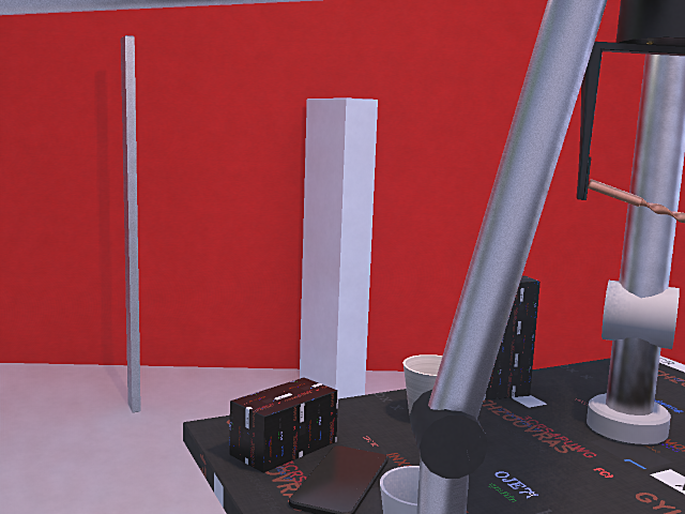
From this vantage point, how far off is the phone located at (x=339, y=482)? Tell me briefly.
Roughly 0.831 m.
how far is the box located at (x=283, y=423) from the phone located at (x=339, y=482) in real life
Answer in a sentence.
My estimate is 0.099 m.
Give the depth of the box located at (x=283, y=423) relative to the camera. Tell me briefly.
Roughly 0.873 m.
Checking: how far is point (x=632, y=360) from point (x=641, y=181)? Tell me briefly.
Close to 0.240 m.
